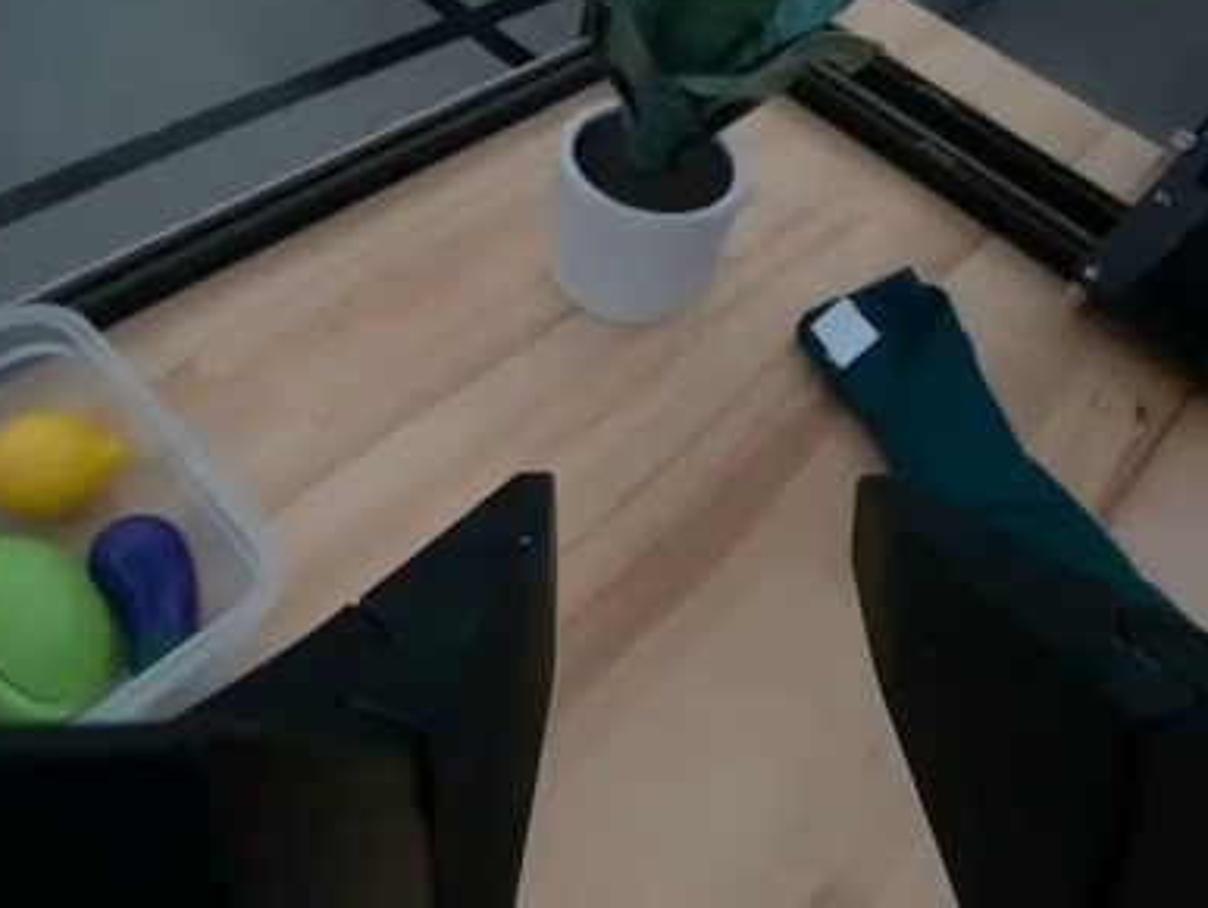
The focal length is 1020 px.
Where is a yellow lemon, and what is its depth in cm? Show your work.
Pixel: (42, 468)
Edge pixels: (6, 423), (88, 505)
Size in the image = sqrt((88 - 6)^2 + (505 - 423)^2) = 116 px
Real size: about 4.4 cm
Depth = focal length * real size / size in the image = 1020 * 4.4 / 116 = 38.7 cm
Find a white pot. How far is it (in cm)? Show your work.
Pixel: (633, 255)
Edge pixels: (561, 195), (721, 250)
Size in the image = sqrt((721 - 561)^2 + (250 - 195)^2) = 169 px
Real size: about 8.5 cm
Depth = focal length * real size / size in the image = 1020 * 8.5 / 169 = 51.3 cm
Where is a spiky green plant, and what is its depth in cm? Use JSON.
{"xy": [711, 20], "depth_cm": 42.2}
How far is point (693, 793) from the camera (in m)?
0.38
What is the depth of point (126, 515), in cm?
41.8
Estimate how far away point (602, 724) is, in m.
0.40
